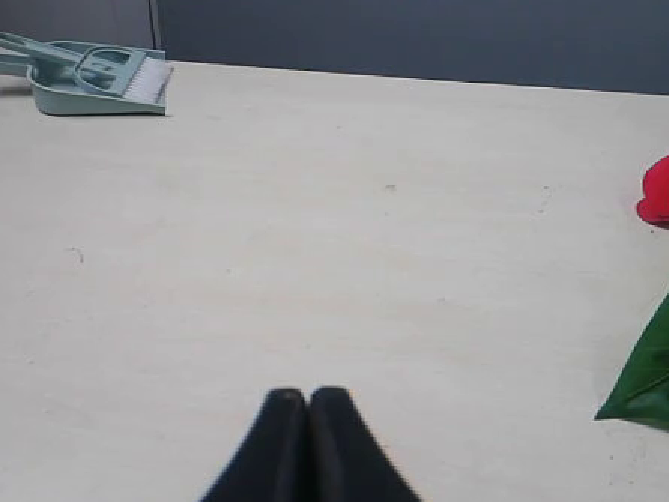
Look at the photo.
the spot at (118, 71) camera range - 23.3 inches.
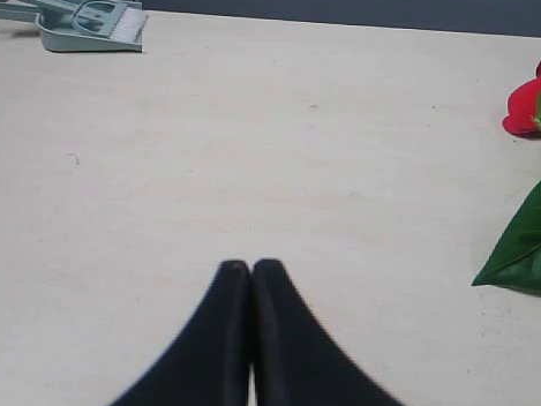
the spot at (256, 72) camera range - 21.2 inches.
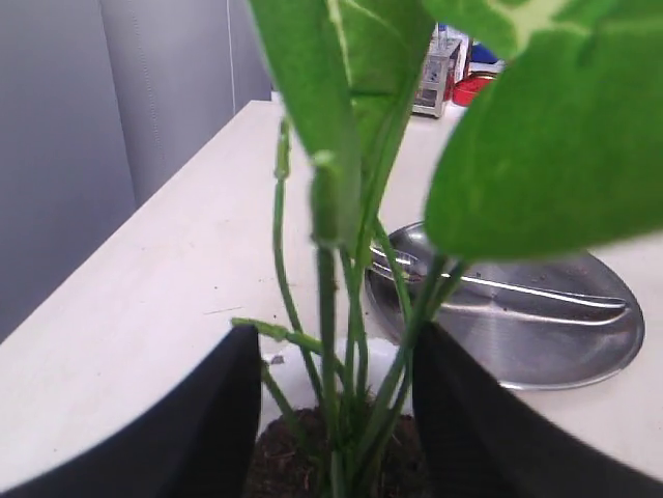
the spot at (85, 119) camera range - 33.9 inches.
